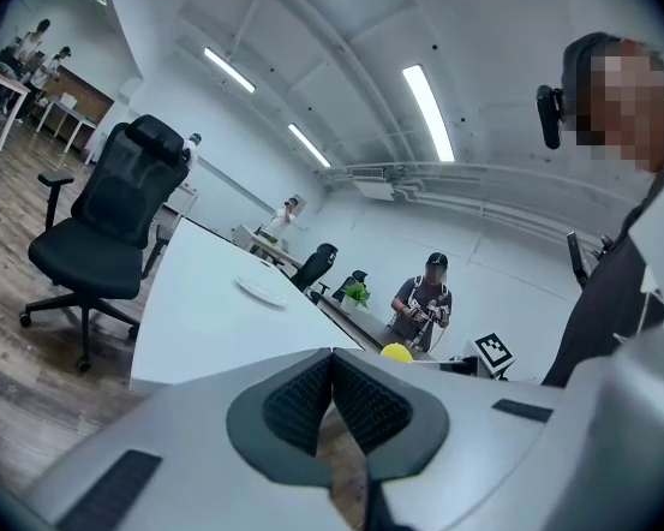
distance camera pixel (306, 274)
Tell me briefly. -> The camera is 5.9 feet from pixel (306, 274).
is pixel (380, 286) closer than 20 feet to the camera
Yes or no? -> Yes.
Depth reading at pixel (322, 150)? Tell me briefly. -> Close to 12.0 feet.
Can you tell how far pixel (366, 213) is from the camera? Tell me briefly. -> It's about 13.2 feet away.
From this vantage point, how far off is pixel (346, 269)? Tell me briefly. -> I'd say 12.2 feet.
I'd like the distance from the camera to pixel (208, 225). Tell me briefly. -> The camera is 12.3 feet from pixel (208, 225).
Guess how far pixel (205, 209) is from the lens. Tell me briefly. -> Close to 11.8 feet.
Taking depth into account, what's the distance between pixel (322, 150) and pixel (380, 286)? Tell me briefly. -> Just about 10.5 feet.
